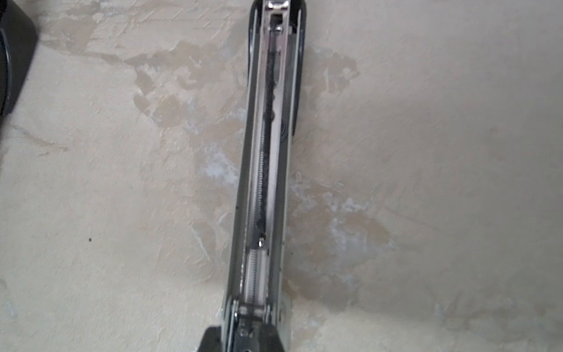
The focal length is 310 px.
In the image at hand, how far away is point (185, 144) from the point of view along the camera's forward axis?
0.548ft

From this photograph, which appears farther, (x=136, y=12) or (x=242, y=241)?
(x=136, y=12)

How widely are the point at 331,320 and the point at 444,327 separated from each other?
0.161 ft

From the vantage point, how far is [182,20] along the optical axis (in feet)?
0.59

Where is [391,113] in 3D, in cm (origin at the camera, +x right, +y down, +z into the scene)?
(5.5, -3.0, 16.8)

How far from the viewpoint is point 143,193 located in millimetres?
163

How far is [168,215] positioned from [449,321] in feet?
0.47

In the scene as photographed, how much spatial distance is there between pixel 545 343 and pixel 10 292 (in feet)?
0.87

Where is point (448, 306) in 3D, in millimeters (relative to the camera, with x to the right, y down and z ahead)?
(74, 55, 152)

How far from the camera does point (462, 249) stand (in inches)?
6.13

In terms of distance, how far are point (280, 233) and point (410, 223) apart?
0.06 meters

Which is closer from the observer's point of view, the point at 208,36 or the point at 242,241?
the point at 242,241

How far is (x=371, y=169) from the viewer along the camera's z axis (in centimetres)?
16.3

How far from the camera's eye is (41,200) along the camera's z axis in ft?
0.54

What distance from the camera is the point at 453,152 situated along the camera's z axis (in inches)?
6.44

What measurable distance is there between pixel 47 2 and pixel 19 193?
12.2 cm

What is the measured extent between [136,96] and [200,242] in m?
0.09

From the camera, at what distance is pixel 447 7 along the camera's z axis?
177 mm

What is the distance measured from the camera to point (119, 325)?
151mm

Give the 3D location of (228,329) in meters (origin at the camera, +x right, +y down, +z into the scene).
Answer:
(-0.025, 0.064, 0.135)
